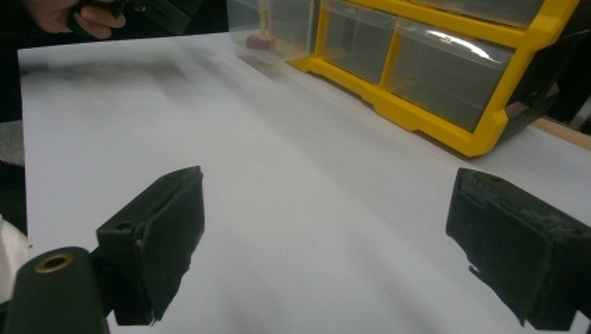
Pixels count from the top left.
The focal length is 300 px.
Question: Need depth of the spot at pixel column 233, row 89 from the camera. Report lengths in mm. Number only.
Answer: 382

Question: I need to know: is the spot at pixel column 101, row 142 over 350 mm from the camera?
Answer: No

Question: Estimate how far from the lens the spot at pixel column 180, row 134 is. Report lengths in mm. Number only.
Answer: 296

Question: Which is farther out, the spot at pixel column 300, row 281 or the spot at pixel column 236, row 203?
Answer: spot at pixel column 236, row 203

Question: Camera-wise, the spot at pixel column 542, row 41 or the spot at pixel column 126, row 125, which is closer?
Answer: spot at pixel column 542, row 41

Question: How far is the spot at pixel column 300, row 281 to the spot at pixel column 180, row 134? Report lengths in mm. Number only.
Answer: 191

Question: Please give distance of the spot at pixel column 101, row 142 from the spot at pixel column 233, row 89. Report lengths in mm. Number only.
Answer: 164

